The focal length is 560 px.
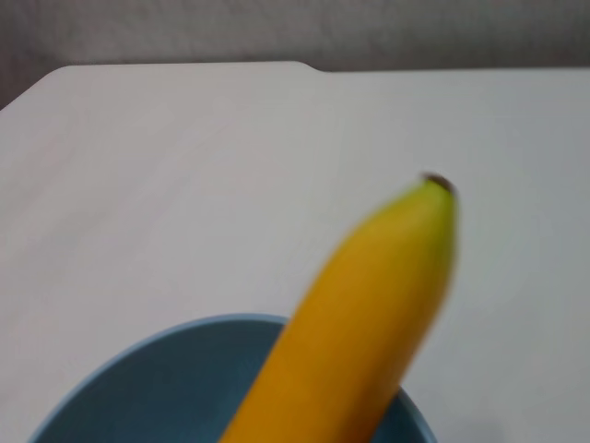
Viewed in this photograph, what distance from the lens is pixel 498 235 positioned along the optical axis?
348 millimetres

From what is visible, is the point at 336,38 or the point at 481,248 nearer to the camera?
the point at 481,248

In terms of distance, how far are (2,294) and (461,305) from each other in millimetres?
346

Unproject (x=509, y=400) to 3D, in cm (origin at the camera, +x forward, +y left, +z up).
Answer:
(27.0, -10.0, -8.5)

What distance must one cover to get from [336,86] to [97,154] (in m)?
0.250

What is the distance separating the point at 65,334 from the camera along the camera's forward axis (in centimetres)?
38.7

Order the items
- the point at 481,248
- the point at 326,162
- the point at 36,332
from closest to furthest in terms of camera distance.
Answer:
1. the point at 481,248
2. the point at 36,332
3. the point at 326,162

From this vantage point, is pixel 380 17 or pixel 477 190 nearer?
pixel 477 190

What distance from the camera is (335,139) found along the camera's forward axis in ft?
1.557

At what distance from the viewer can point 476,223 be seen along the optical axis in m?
0.361

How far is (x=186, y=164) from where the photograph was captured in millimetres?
508

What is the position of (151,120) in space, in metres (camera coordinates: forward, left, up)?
(0.591, 0.158, 0.108)

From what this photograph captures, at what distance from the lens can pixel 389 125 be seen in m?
0.468

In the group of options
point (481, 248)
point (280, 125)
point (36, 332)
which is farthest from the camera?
point (280, 125)

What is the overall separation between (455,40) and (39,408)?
0.448 metres

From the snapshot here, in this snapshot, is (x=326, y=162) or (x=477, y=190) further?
(x=326, y=162)

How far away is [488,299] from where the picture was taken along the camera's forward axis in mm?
316

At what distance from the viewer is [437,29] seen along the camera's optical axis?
0.520 m

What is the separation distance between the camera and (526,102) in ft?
1.443

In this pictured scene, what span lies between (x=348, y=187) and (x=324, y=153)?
5.4cm

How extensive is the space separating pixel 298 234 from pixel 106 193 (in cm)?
20.9

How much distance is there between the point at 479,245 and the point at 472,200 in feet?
0.136

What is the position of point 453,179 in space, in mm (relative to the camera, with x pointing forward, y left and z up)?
(397, -108, 31)
